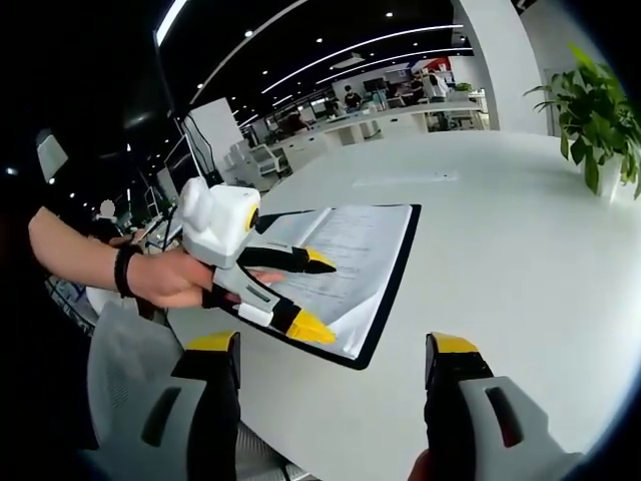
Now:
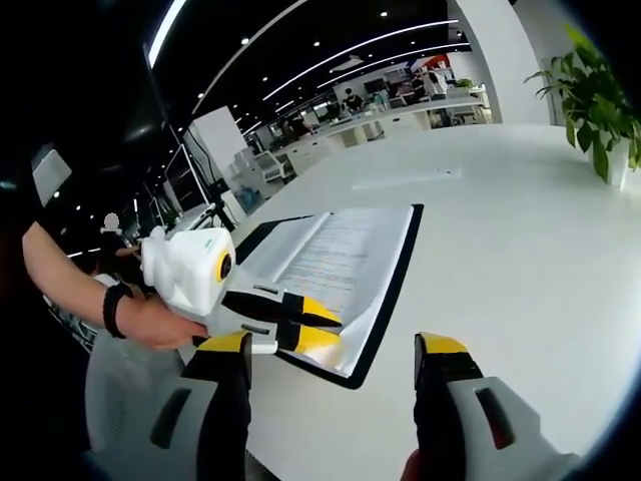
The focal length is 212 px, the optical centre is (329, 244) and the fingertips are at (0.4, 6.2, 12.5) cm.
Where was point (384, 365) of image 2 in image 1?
[387, 347]
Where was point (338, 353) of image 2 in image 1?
[343, 335]
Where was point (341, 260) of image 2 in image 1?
[343, 252]
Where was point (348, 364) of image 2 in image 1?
[354, 346]
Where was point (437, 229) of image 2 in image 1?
[434, 229]
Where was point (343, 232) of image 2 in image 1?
[345, 227]
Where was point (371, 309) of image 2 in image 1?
[374, 297]
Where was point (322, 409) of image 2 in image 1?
[326, 390]
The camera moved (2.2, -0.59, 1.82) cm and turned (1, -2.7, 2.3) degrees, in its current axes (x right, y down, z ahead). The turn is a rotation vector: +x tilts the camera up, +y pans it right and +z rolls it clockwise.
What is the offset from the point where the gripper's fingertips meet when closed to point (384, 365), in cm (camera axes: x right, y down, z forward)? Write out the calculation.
In image 1: (387, 347)
Lens distortion: noticeable, but triangulation still works here
With the camera's turn undone = (387, 347) rotated by (-1, 2.7, -2.3) degrees = (403, 350)
Parallax in x = 403 - 384 = 19 px
Pixels from centre = 403 - 329 = 74 px
Depth = (focal length · move right - pixels from centre · move ahead) / parallax = (212 · 2.2 - 74 · 1.82) / 19 = (466.4 - 134.68) / 19 = 331.72 / 19 = 17.5 cm
Right of the camera ≈ 5.3 cm
Down from the camera ≈ 11.6 cm
From the fingertips = (right, down, depth) - fingertips = (5.3, 11.6, 17.5) - (0.4, 6.2, 12.5) = (4.9, 5.4, 5.0) cm
Is that point where the fingertips would close? no
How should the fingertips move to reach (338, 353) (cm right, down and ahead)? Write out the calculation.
In image 1: (343, 335)
Lens distortion: too large to triangulate
Estimated depth ≈ 19.1 cm
Right of the camera ≈ 0.9 cm
Down from the camera ≈ 10.8 cm
From the fingertips = (right, down, depth) - fingertips = (0.9, 10.8, 19.1) - (0.4, 6.2, 12.5) = (0.5, 4.6, 6.6) cm
Is that point where the fingertips would close? no
